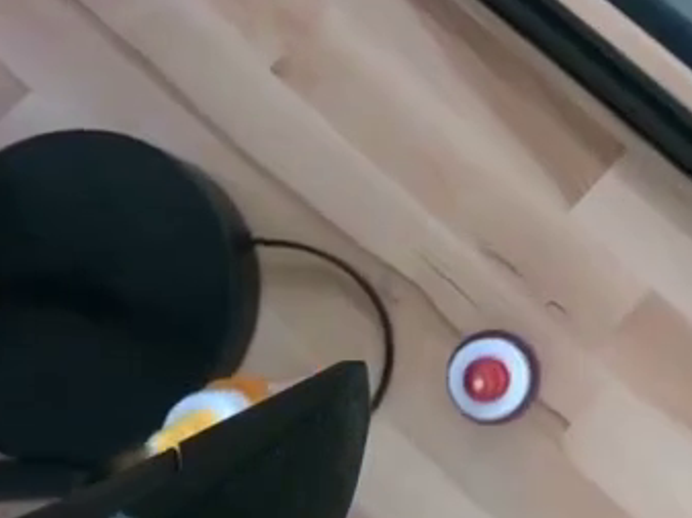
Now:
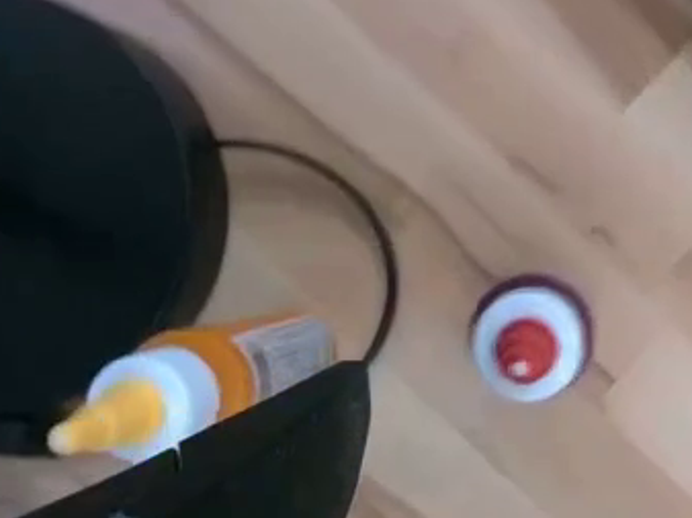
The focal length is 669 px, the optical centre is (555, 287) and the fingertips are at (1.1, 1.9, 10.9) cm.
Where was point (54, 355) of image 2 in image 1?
[116, 411]
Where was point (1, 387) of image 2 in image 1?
[70, 440]
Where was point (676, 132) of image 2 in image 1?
[611, 226]
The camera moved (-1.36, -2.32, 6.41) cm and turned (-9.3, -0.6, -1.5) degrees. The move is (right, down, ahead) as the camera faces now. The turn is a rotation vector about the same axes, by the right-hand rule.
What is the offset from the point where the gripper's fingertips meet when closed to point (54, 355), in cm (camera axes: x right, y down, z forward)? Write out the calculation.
In image 1: (116, 411)
Lens distortion: small
Corrected for the turn = (116, 411) rotated by (9.3, 0.6, 1.5) degrees = (131, 289)
Disparity in x = 131 − 54 = 77 px
Pixels from centre = 131 − 555 = -424 px
Depth = (focal length × move right − pixels from centre × move ahead) ÷ disparity = (669 × (-1.36) − (-424) × 6.41) ÷ 77 = (-909.84 − (-2717.84)) ÷ 77 = 1808 ÷ 77 = 23.5 cm
Right of the camera ≈ -17.9 cm
Down from the camera ≈ 2.4 cm
Offset = (right, down, depth) − fingertips = (-17.9, 2.4, 23.5) − (1.1, 1.9, 10.9) = (-19.0, 0.5, 12.6) cm
Would the fingertips close on that exact spot? no
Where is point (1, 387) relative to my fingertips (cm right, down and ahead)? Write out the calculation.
In image 1: (70, 440)
Lens distortion: small
Corrected for the turn = (70, 440) rotated by (9.3, 0.6, 1.5) degrees = (89, 316)
Disparity in x = 89 − 1 = 88 px
Pixels from centre = 89 − 555 = -466 px
Depth = (focal length × move right − pixels from centre × move ahead) ÷ disparity = (669 × (-1.36) − (-466) × 6.41) ÷ 88 = (-909.84 − (-2987.06)) ÷ 88 = 2077.22 ÷ 88 = 23.6 cm
Right of the camera ≈ -19.8 cm
Down from the camera ≈ 3.6 cm
Offset = (right, down, depth) − fingertips = (-19.8, 3.6, 23.6) − (1.1, 1.9, 10.9) = (-20.9, 1.7, 12.7) cm
Would the fingertips close on that exact spot? no
